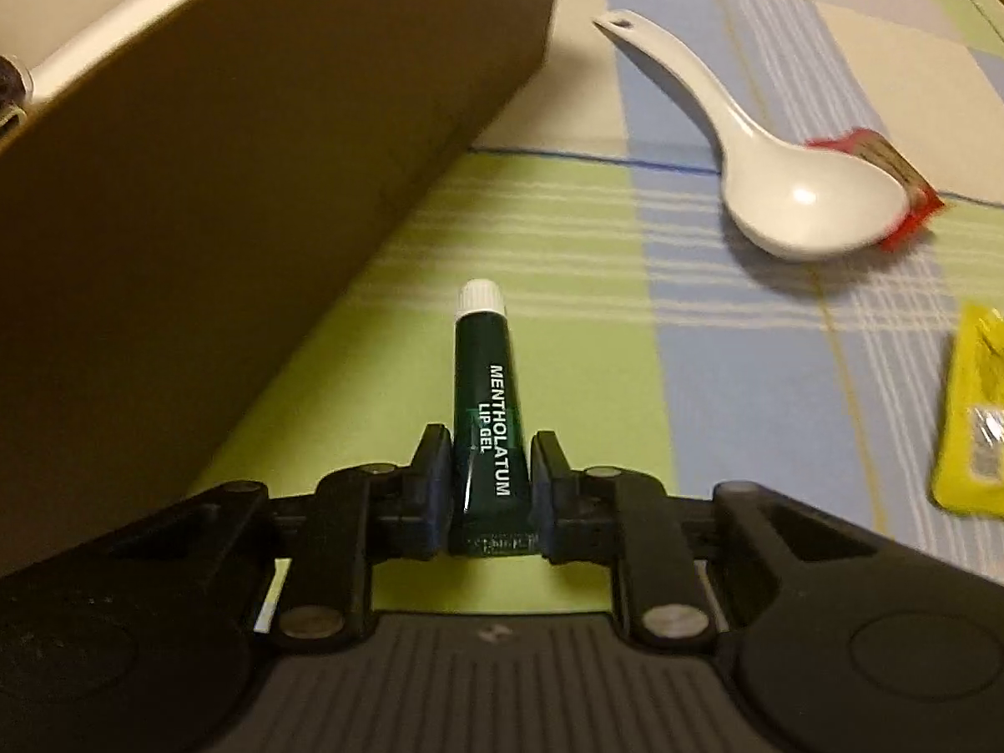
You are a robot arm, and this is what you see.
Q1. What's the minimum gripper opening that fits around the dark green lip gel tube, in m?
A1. Approx. 0.016 m

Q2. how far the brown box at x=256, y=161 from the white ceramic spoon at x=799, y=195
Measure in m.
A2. Approx. 0.189 m

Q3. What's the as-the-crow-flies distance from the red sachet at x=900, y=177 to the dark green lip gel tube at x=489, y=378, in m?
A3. Approx. 0.190 m

